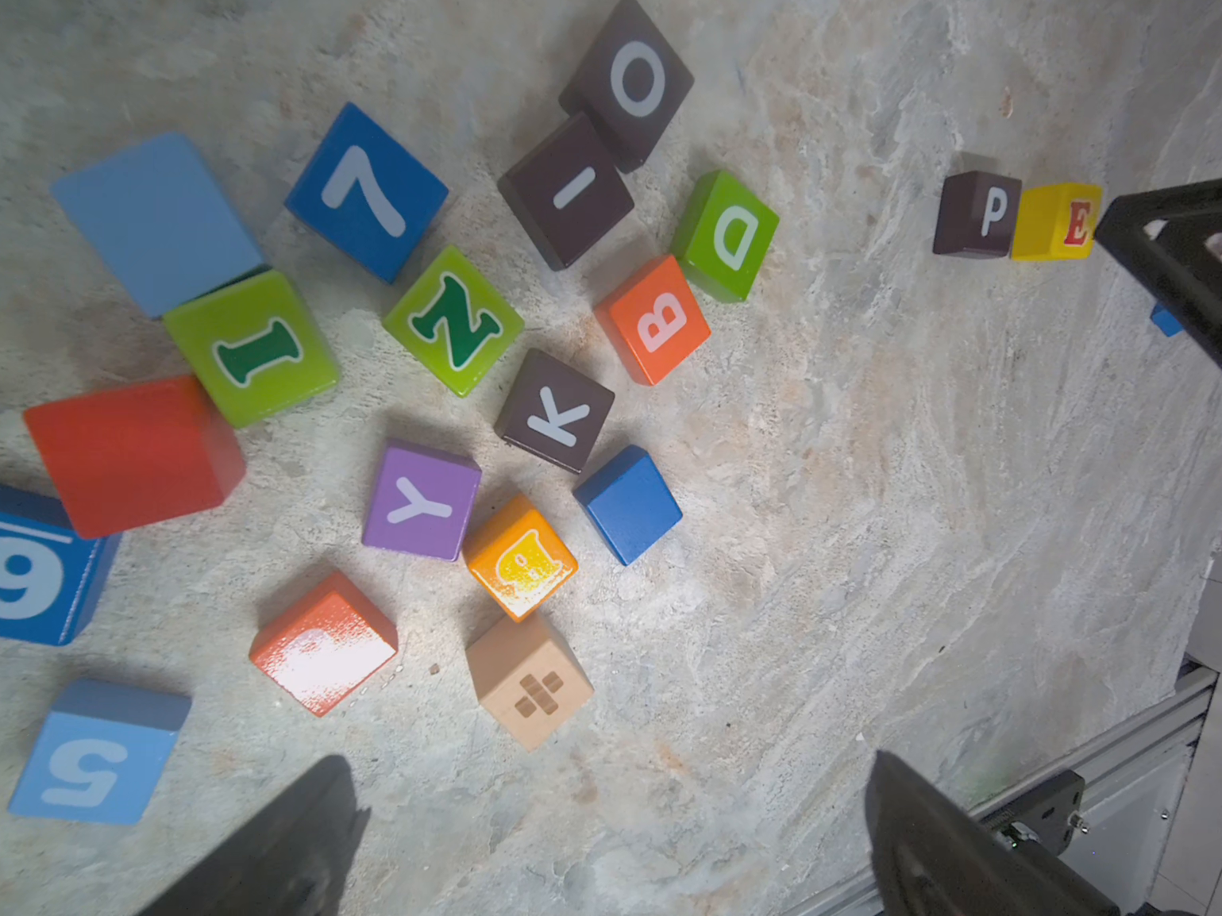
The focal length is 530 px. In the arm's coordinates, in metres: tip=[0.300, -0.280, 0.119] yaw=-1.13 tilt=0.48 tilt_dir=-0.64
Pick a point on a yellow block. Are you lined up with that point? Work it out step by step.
Yellow block: at (1062, 209)
Where the gripper would land: (500, 573)
Offset right in the picture ≈ 0.250 m
Offset up in the picture ≈ 0.118 m
Picture right, in the arm's axes = (cos(yaw), sin(yaw)) = (cos(-1.13), sin(-1.13)) = (0.427, -0.904)
Picture up, in the arm's axes = (-sin(yaw), cos(yaw)) = (0.904, 0.427)
Move = offset right × picture right + offset up × picture up = 0.250 × (0.427, -0.904) + 0.118 × (0.904, 0.427) = (0.213, -0.176) m
Goal = tip + move = (0.300, -0.280) + (0.213, -0.176) = (0.513, -0.456) m
Distance to move = √(0.213² + (-0.176)²) = 0.276 m
Lined up (within 0.02 m)? 0.276 ≥ 0.02, so no
